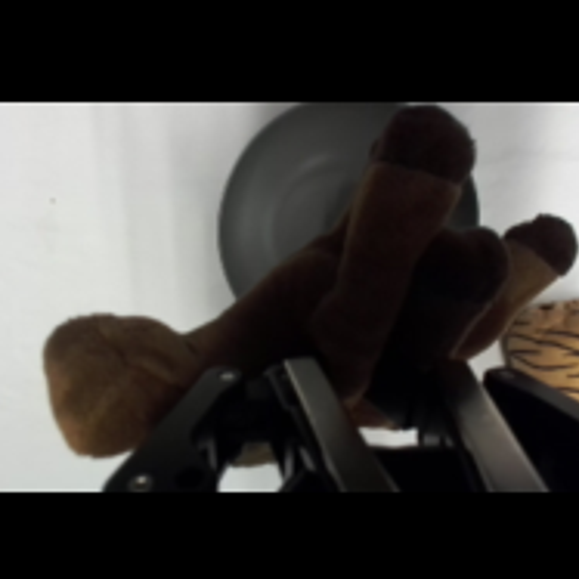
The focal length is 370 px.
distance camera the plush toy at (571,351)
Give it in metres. About 0.293 m.
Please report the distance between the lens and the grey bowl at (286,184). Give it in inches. That's 12.0 in.
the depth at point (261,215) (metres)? I'd estimate 0.303 m.
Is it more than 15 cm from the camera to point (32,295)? Yes
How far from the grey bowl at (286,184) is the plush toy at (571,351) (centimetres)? Approximately 25.3 cm.
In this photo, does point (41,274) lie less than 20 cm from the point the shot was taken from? No
